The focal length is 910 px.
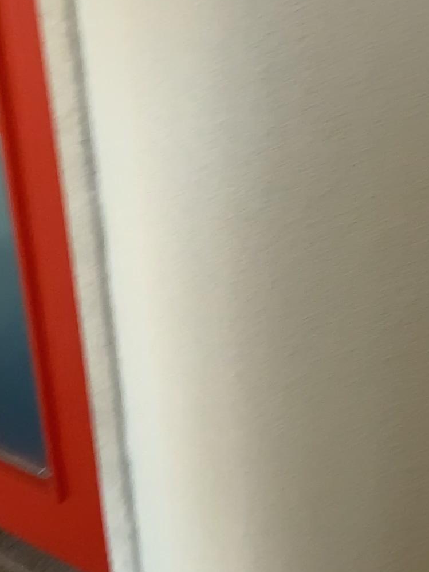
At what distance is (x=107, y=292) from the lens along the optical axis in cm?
167

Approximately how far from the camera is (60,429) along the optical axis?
2.02 metres

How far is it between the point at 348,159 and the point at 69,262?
617mm

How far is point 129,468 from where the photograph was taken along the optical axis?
1852mm

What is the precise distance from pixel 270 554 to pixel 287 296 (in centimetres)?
53

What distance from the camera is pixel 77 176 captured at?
158cm

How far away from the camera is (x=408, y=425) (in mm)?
1400

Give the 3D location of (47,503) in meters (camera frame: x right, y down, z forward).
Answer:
(-0.39, 0.50, 2.19)

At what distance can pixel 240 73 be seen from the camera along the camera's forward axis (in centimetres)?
132

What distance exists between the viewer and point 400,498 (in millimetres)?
1467

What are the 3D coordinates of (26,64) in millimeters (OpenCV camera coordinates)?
(-351, -410, 1665)

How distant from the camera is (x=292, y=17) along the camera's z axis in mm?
1231

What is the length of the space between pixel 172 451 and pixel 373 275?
0.62 m

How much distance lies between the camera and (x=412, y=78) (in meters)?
1.17

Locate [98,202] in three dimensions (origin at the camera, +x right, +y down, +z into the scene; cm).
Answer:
(-20, -15, 159)
